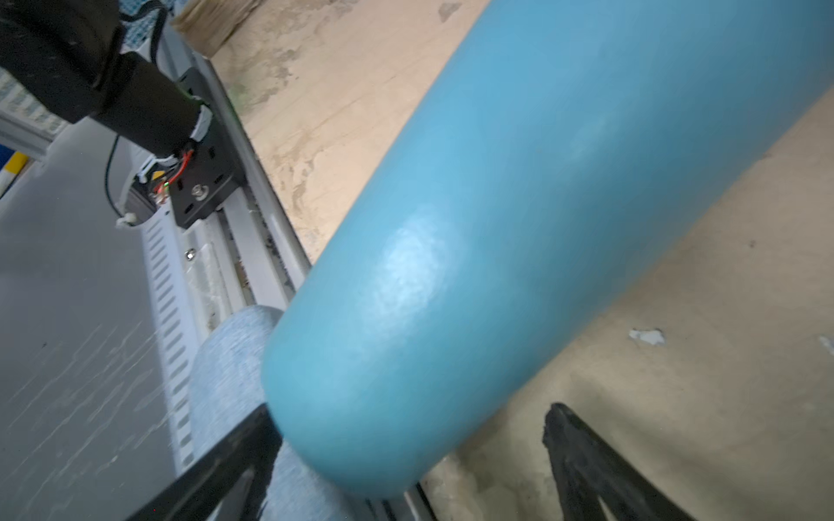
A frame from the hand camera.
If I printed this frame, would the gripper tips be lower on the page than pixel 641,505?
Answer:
No.
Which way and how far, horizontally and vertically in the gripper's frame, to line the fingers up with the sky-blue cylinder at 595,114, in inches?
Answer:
Move the gripper 1.6 in right and 3.3 in up.
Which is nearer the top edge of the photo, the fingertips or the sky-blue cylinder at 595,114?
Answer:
The sky-blue cylinder at 595,114 is nearer the top of the photo than the fingertips.
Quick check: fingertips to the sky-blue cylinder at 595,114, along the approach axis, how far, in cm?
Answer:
0.6 cm in the pointing direction.
